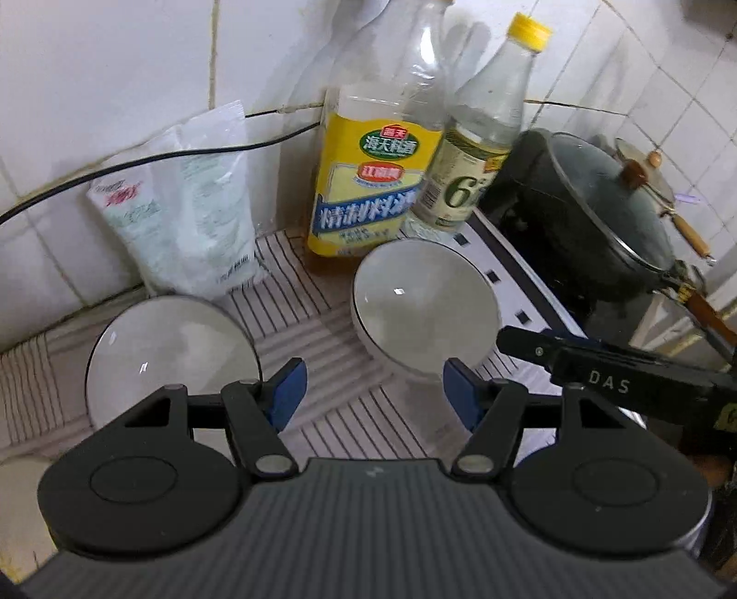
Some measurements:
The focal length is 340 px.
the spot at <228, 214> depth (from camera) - 7.9 in.
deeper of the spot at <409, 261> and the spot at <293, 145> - The spot at <409, 261>.
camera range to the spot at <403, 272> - 11.2 in.
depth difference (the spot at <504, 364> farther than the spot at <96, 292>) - 3.3 in.
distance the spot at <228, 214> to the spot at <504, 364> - 10.5 in.
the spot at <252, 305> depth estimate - 10.5 in.
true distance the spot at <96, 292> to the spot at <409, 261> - 10.7 in.
